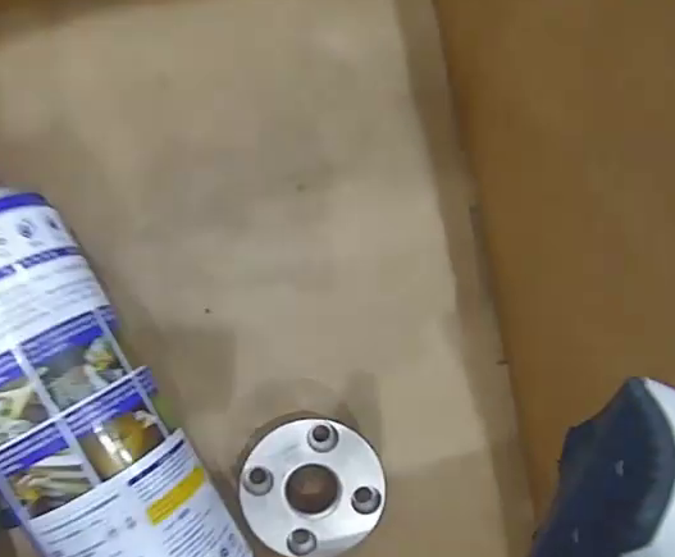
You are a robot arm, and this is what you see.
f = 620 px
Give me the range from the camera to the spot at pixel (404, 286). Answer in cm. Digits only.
25.6
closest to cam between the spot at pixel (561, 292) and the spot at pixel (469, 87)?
spot at pixel (561, 292)
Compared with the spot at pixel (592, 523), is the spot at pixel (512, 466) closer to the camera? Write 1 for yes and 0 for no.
0
